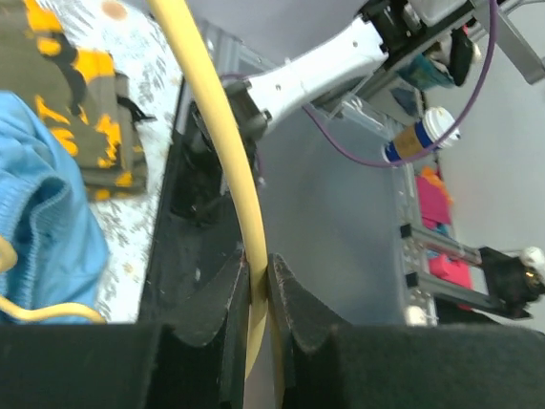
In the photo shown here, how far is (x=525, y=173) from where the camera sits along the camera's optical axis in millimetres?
1972

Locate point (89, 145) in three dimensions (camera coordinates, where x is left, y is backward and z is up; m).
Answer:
(0.210, -0.422, 0.067)

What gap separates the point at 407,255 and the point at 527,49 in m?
0.414

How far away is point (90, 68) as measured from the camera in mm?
478

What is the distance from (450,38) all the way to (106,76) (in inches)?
30.59

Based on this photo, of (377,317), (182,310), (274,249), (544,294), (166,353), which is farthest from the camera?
(544,294)

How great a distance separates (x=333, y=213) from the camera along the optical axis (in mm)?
694

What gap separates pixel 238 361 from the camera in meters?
0.096

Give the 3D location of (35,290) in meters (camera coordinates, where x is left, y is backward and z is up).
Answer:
(0.225, -0.344, -0.082)

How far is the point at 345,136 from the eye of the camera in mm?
810

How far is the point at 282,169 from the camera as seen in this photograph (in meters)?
0.660

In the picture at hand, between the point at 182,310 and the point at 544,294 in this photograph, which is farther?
the point at 544,294

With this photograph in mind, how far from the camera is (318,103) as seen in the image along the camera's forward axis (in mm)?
768

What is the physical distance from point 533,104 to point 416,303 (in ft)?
6.155

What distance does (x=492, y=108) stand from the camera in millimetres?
2244

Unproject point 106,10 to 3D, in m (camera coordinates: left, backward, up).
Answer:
(0.257, -0.573, 0.299)

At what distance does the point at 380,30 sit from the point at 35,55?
0.432 metres

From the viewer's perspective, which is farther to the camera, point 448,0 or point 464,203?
point 464,203

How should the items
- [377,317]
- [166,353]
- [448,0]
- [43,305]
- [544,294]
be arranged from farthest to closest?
[544,294], [377,317], [448,0], [43,305], [166,353]

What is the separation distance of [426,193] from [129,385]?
2415mm

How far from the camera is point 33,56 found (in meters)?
0.446

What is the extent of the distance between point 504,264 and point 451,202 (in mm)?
1568

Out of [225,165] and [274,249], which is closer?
[225,165]
